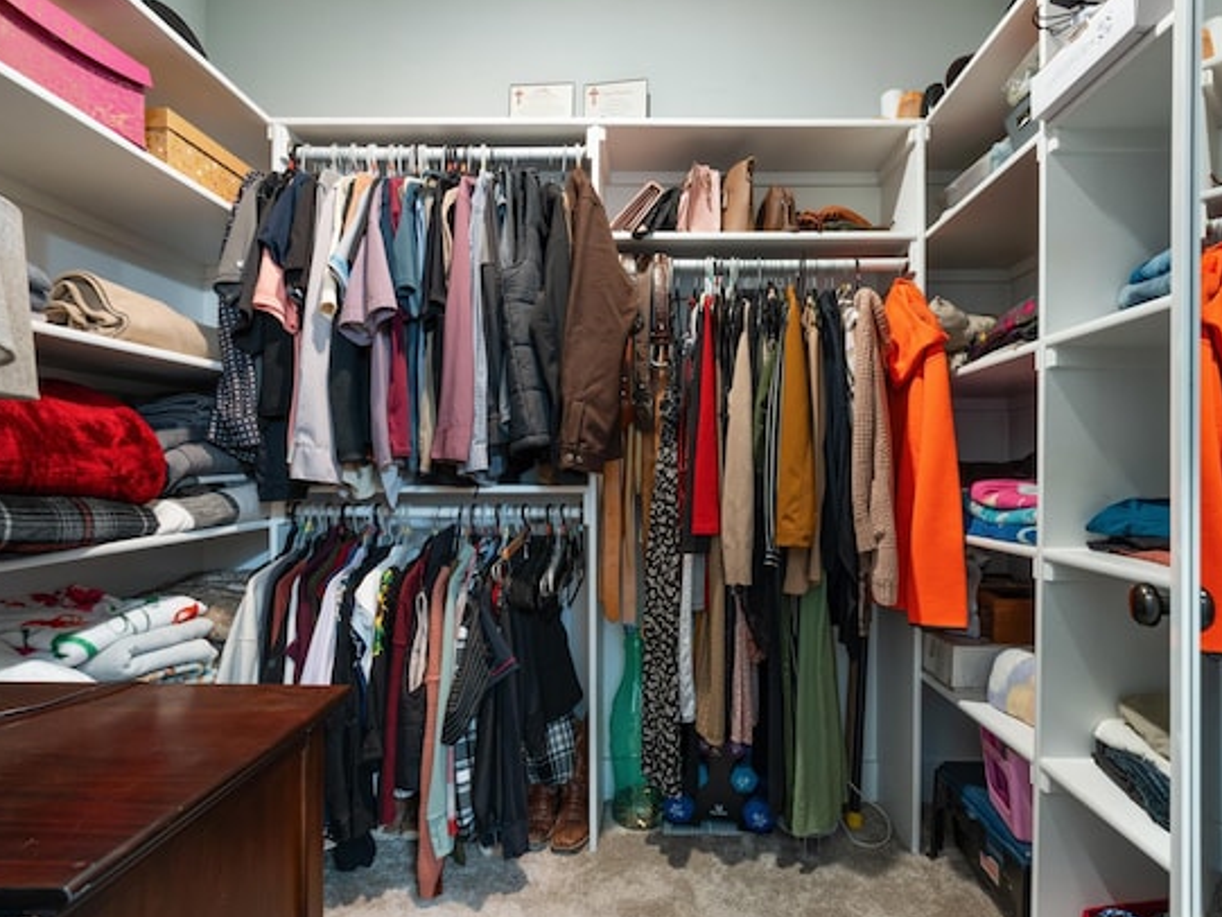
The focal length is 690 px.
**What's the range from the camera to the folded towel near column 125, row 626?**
144 cm

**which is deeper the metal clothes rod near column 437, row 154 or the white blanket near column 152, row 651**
the metal clothes rod

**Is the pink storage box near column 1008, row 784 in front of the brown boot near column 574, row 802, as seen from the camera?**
yes

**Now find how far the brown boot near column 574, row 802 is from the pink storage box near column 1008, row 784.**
111 cm

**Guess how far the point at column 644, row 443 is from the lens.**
184 cm

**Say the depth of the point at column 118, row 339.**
147 cm

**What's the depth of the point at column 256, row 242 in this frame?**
166 cm

